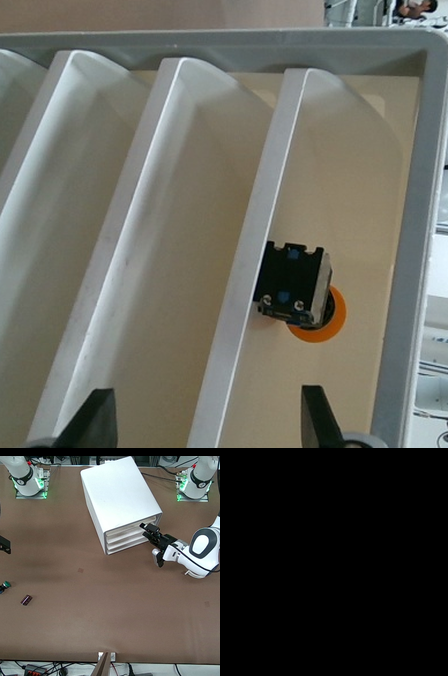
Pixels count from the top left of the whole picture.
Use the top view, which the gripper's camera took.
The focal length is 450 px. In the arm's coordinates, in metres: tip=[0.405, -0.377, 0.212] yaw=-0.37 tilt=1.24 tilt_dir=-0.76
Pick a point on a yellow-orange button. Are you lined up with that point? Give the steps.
Yellow-orange button: pixel (334, 322)
Where the gripper would land if lowered straight down: (70, 366)
Offset right in the image: about 0.088 m
Offset up in the image: about -0.016 m, ignoring height (the point only appears above the landing spot because of the viewpoint)
Image right, in the arm's axes = (cos(yaw), sin(yaw)) = (cos(-0.37), sin(-0.37)) = (0.932, -0.362)
Image up, in the arm's axes = (-sin(yaw), cos(yaw)) = (0.362, 0.932)
Move = offset right * image right + offset up * image up = 0.088 * (0.932, -0.362) + (-0.016) * (0.362, 0.932) = (0.076, -0.047) m
New position = tip + move = (0.405, -0.377) + (0.076, -0.047) = (0.481, -0.424) m
Length of the move = sqrt(0.076^2 + (-0.047)^2) = 0.089 m
Lined up (within 0.02 m)? 0.089 >= 0.02, so no
